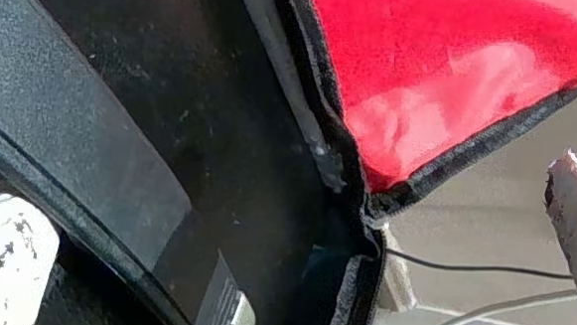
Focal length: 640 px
[INFO] closest between the point at (228, 15) and the point at (407, 245): point at (228, 15)
[INFO] closer to viewer the point at (227, 30) vs the point at (158, 122): point at (158, 122)
[INFO] distance the point at (511, 282) to the point at (227, 30) (mm): 531
[INFO] nearest pick (the point at (567, 30), the point at (511, 282)): point at (567, 30)
[INFO] the point at (322, 303) distance from lens (mm): 226
[INFO] direct distance the point at (228, 15)–the point at (567, 30) (mm): 145
